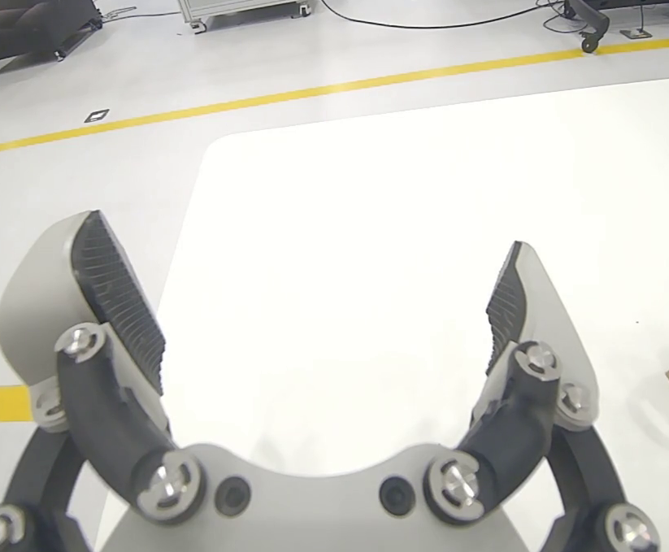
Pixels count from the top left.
estimated depth of the spot at (436, 301) (m): 0.3
depth of the spot at (227, 83) (m): 2.1
the spot at (24, 210) observed depth (m): 1.6
the spot at (662, 515) distance from lens (m): 0.2
the spot at (572, 31) vs the spot at (455, 202) closest: spot at (455, 202)
distance from camera to the spot at (476, 91) (m): 1.7
